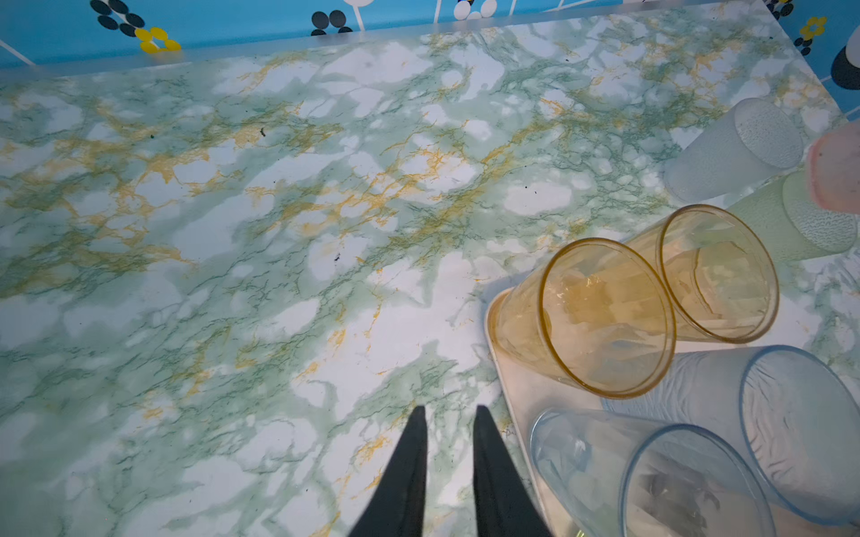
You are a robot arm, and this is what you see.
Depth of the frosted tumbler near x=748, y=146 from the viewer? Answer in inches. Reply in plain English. The frosted tumbler near x=748, y=146 sits 11.2 inches from the camera.
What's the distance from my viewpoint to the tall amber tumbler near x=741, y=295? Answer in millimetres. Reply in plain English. The tall amber tumbler near x=741, y=295 lies at roughly 205 millimetres from the camera.
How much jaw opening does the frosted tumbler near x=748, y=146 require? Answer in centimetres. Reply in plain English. Width-wise, the frosted tumbler near x=748, y=146 comes in at 6.9 centimetres.
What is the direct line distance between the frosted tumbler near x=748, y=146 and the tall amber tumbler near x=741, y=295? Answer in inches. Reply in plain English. Measured in 3D, the distance from the frosted tumbler near x=748, y=146 to the tall amber tumbler near x=741, y=295 is 6.6 inches.
